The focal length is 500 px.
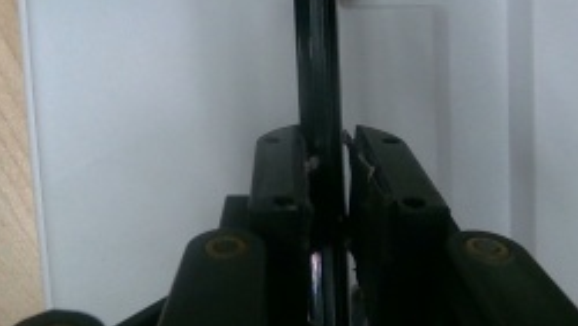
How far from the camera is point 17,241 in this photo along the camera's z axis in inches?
6.07

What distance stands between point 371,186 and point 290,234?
0.02 m

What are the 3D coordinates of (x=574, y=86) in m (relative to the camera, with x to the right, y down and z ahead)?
(0.086, -0.023, 0.153)

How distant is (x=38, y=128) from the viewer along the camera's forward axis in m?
0.13

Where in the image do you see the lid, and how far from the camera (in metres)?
[158,45], 0.131 metres

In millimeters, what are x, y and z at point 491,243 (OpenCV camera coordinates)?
(30, 12, 76)

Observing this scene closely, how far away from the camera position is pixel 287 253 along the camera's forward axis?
7.7 centimetres

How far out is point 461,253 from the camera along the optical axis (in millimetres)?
74

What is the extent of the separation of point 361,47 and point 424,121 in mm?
28

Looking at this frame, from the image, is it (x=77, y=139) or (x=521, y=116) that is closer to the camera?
(x=77, y=139)

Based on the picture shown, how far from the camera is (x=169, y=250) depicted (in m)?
0.14

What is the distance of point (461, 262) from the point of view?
0.07 meters

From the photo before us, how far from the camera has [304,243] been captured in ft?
0.25

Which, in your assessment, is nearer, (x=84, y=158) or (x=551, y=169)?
(x=84, y=158)

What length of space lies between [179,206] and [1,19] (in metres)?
0.08

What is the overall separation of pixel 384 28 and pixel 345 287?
8.1 centimetres

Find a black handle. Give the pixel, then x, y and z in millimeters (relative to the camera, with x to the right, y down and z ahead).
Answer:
(317,19), at (5, -24, 84)

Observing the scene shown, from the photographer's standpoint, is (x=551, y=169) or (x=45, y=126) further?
(x=551, y=169)

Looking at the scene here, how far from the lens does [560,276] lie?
161 mm
